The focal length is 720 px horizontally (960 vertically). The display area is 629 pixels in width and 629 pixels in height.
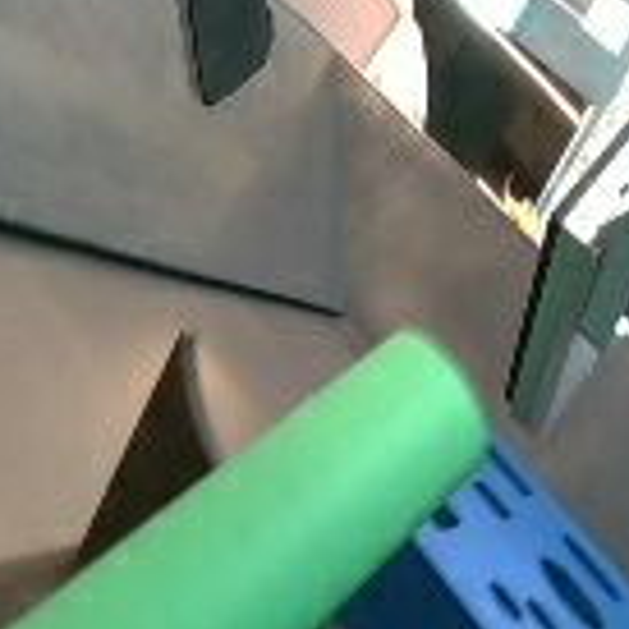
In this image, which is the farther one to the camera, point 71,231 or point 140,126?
point 140,126

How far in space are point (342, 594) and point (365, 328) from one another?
0.48 m

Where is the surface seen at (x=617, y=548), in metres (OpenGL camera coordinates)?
(0.237, -0.137, -0.547)

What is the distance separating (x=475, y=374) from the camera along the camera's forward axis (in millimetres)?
617

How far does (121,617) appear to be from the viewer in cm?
15.9

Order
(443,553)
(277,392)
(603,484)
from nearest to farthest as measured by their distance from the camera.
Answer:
(443,553) < (277,392) < (603,484)

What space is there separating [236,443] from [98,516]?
0.14 metres

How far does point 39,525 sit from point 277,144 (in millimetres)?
400

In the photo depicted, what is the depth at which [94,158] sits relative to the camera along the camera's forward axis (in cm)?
42.5

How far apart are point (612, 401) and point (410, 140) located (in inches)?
10.12

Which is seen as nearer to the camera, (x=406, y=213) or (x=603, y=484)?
(x=603, y=484)

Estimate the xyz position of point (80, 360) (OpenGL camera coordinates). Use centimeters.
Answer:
(-10.9, -1.6, -33.7)

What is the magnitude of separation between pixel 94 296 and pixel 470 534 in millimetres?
218

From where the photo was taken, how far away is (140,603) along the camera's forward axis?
161mm

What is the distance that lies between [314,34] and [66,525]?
1.663 feet

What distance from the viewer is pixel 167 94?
49.2 cm

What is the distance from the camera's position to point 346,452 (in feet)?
0.63

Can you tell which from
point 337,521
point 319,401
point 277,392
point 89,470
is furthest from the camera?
point 277,392

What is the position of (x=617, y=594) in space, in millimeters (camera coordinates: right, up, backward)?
(187, -130, -431)

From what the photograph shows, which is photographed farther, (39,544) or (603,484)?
(603,484)

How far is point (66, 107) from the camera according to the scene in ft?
1.35

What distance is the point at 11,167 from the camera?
14.80 inches

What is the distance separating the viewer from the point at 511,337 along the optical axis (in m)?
0.61
